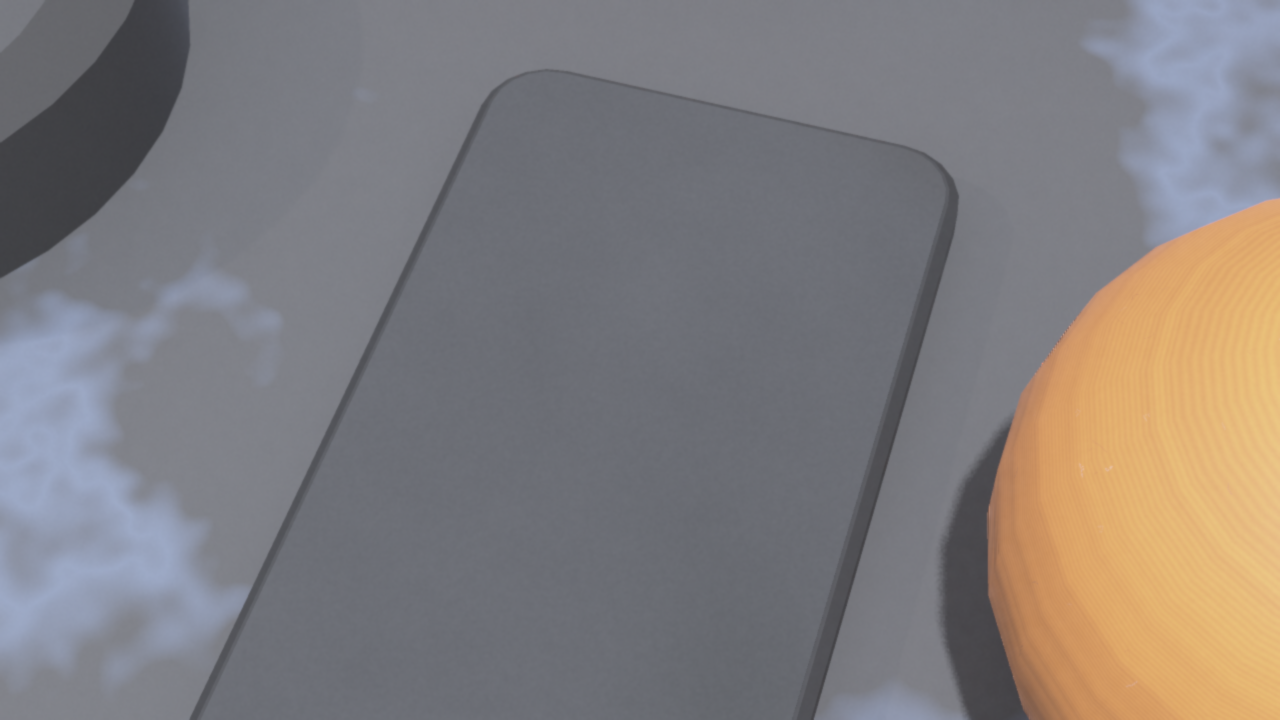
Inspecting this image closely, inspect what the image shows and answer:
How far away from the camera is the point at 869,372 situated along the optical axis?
26.7 centimetres

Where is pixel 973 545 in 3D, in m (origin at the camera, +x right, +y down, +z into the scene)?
(0.043, 0.024, 0.261)

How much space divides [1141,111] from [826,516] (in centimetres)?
9.0

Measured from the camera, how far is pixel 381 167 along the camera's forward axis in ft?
0.983

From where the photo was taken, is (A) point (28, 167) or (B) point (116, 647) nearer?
(B) point (116, 647)

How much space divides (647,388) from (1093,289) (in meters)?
0.067

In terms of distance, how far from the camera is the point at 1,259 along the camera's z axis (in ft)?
0.942

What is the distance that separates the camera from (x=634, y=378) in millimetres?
267

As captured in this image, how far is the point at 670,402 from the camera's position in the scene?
10.44 inches

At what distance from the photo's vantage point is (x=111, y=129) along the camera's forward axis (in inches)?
11.43

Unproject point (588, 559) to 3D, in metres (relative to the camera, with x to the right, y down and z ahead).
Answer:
(-0.006, 0.025, 0.252)

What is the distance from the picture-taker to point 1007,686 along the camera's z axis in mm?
250

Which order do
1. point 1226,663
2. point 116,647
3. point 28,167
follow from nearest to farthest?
point 1226,663 → point 116,647 → point 28,167

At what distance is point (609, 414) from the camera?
264 mm

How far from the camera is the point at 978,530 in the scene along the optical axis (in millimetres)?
263

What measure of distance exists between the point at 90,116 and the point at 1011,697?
149 millimetres

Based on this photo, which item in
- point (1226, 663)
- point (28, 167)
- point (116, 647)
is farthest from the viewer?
point (28, 167)

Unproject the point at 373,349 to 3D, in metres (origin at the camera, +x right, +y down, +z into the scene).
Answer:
(-0.036, -0.001, 0.271)

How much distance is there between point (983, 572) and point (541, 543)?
5.7 centimetres

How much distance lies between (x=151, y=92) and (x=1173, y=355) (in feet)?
0.539

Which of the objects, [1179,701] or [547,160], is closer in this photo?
[1179,701]

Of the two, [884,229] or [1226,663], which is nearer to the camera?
[1226,663]

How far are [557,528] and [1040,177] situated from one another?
0.307 feet
